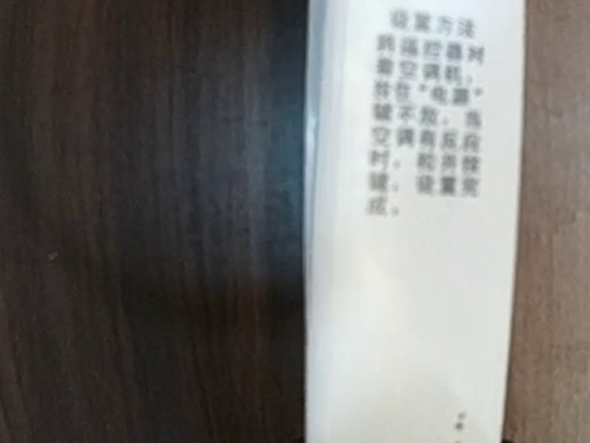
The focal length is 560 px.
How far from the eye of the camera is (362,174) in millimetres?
69

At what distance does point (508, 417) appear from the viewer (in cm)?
9.8

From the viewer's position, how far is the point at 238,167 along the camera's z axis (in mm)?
109

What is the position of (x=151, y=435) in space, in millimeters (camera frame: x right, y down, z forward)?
(-32, 46, 114)

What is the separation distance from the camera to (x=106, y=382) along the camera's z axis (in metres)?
0.116

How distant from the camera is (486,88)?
2.70 inches

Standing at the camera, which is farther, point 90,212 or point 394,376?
point 90,212

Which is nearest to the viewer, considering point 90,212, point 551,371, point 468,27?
point 468,27

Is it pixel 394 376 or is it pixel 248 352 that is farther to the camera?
pixel 248 352

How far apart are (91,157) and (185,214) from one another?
0.026 meters

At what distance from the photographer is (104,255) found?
0.380 ft

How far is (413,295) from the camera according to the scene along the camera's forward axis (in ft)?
0.231

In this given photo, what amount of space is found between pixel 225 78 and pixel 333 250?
5.4 cm

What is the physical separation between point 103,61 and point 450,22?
8.1 cm

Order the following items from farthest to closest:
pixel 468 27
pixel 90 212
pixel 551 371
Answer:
pixel 90 212 > pixel 551 371 > pixel 468 27

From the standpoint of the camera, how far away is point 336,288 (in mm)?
71

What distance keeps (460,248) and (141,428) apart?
8.3cm

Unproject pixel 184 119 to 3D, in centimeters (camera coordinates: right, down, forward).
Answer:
(-2.3, -2.0, 11.2)

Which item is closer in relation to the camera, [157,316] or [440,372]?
[440,372]

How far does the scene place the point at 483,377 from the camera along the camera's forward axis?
0.070m

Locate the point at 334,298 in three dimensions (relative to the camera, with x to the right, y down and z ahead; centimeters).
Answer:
(0.5, 1.0, 7.2)

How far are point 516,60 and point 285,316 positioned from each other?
0.064 metres
